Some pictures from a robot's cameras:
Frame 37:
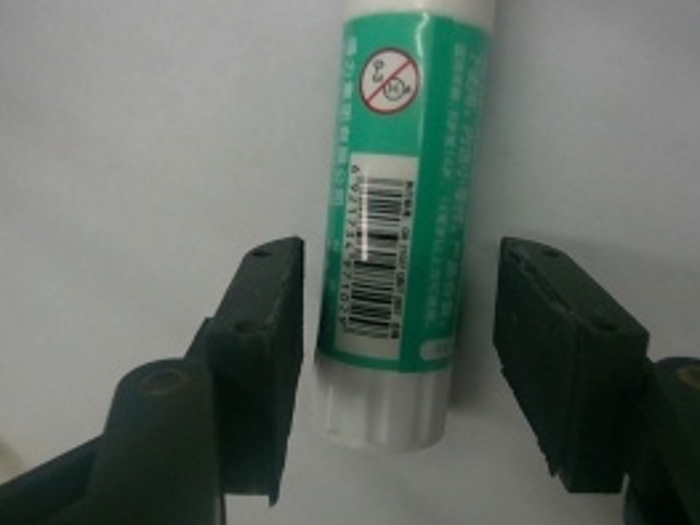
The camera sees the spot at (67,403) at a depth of 16 centimetres.
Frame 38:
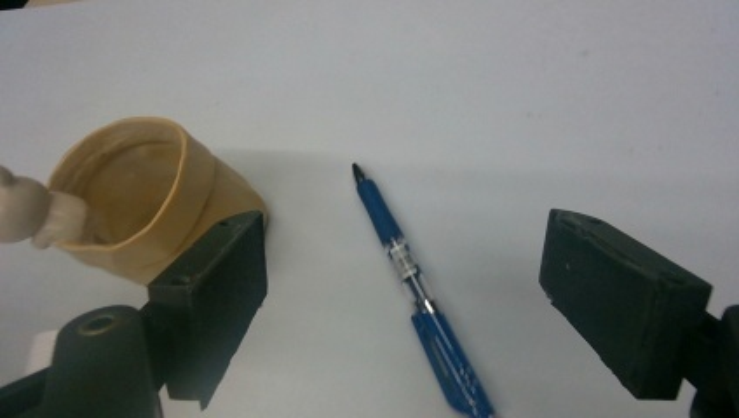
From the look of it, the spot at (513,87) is 22 centimetres from the camera.
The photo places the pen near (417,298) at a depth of 17 centimetres.
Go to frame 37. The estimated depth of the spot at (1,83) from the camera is 16 centimetres.
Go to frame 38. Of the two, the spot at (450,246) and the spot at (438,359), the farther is the spot at (450,246).
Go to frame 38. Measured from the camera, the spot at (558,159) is 19 centimetres away.
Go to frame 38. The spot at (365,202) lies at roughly 20 centimetres from the camera.
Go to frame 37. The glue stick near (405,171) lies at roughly 9 centimetres from the camera.
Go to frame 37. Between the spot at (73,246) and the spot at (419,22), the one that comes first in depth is the spot at (419,22).
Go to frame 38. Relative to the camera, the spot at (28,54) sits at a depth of 40 centimetres.
